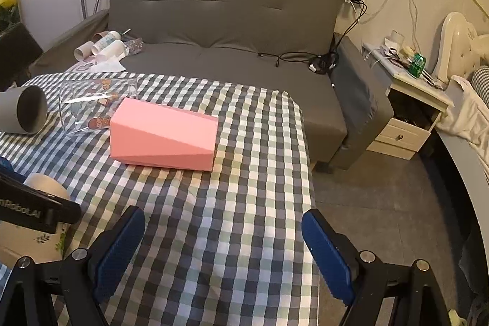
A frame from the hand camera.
If you stood where the camera is, facing the same way, which way, right or left, would you turn your head to look straight at the pink box at (149,133)?
left
With pixel columns counted from the left edge, is the centre column minus the pink box at (149,133)'s column positive or negative?
positive
